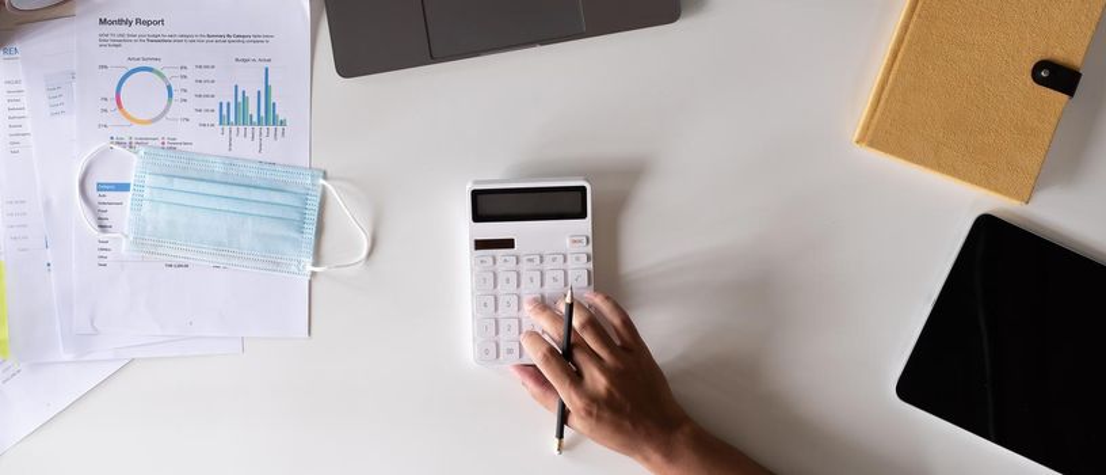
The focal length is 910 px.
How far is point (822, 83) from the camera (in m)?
0.823
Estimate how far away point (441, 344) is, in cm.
83.0
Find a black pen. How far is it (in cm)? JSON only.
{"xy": [569, 361], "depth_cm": 78.3}
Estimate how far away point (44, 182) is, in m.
0.824
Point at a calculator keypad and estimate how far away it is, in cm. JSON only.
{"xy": [521, 287], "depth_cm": 80.8}
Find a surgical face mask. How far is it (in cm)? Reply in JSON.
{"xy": [224, 212], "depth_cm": 82.1}
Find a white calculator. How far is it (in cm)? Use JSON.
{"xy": [523, 257], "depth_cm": 80.5}
